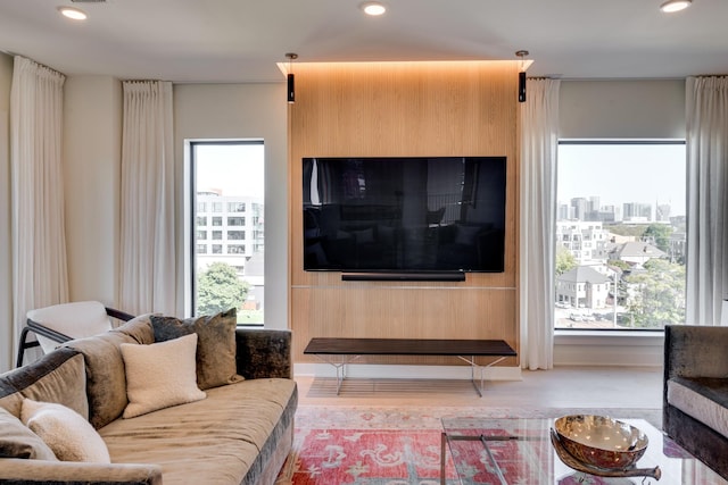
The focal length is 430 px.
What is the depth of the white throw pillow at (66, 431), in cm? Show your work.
Endpoints: (24, 399), (110, 462)
Physical size: about 36.5 cm
Size in pixels = sqrt((110 - 24)^2 + (462 - 399)^2) = 107 px
Distance = focal length * physical size / size in pixels = 430 * 36.5 / 107 = 146.7 cm
